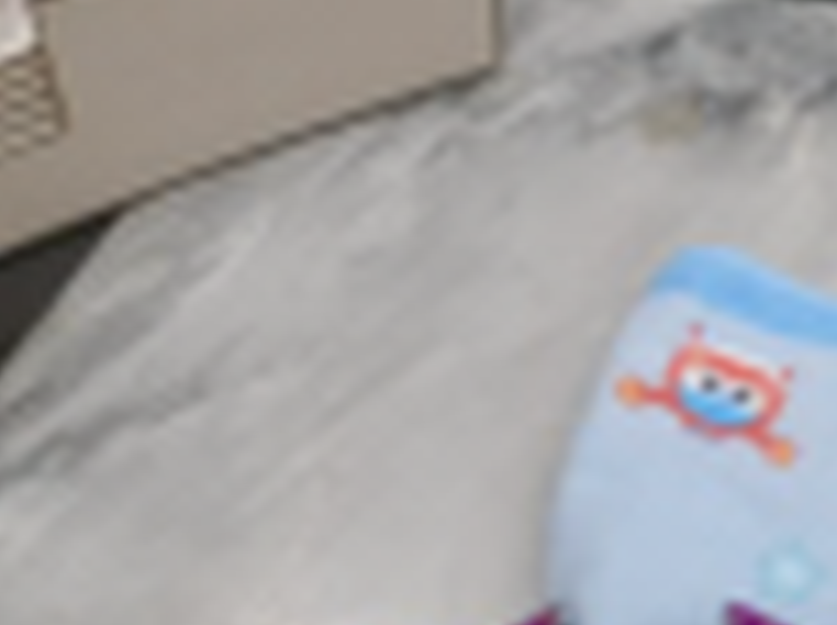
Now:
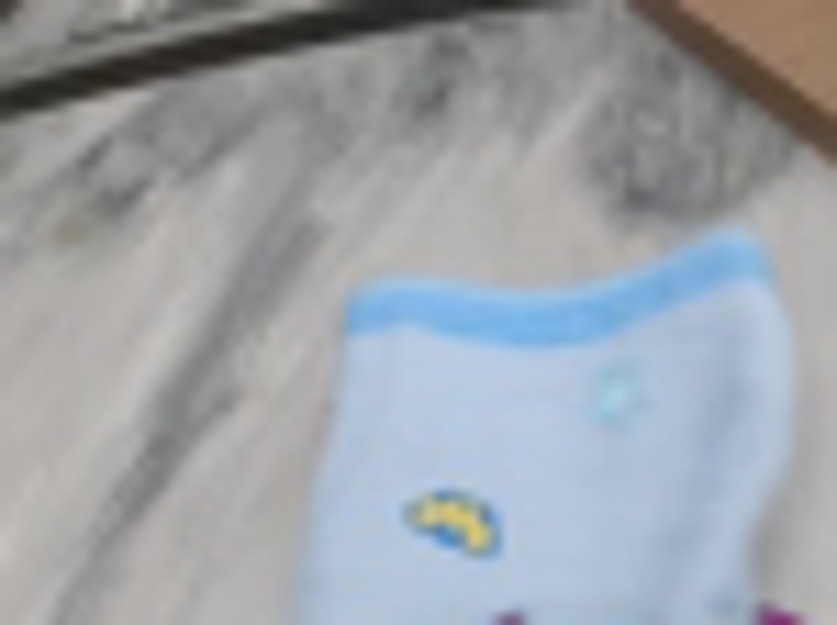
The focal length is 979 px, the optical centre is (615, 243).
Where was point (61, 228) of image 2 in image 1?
[646, 116]
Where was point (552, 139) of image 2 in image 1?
out of view
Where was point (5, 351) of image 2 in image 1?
[610, 246]
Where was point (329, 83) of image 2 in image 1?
out of view
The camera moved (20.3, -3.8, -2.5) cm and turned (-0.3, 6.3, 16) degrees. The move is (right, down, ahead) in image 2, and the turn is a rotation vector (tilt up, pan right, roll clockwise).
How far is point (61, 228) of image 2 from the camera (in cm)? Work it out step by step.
In image 1: (646, 116)
Lens distortion: too large to triangulate
Depth by eye ≈ 38.0 cm
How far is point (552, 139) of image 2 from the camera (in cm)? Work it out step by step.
In image 1: out of view, so can't triangulate
Depth by eye ≈ 38.4 cm
